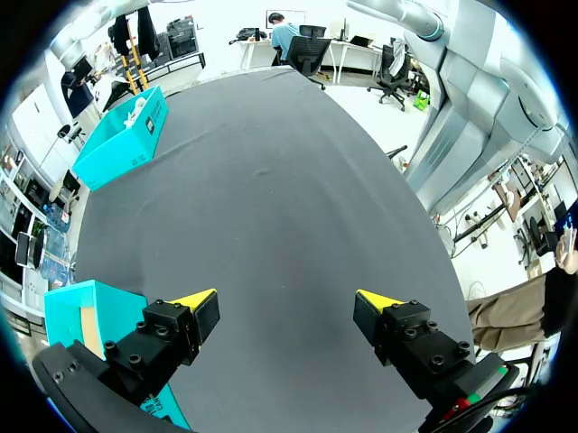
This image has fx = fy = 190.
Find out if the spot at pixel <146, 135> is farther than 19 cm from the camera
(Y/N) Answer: Y
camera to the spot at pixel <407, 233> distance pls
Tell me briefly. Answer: 35.6 cm or so.
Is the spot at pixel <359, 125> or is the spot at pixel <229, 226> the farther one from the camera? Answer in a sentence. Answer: The spot at pixel <359, 125> is the farther one.
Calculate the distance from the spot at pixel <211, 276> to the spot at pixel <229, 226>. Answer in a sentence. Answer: That's roughly 10.1 cm.
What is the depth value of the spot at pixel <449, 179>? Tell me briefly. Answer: About 52.2 cm from the camera.
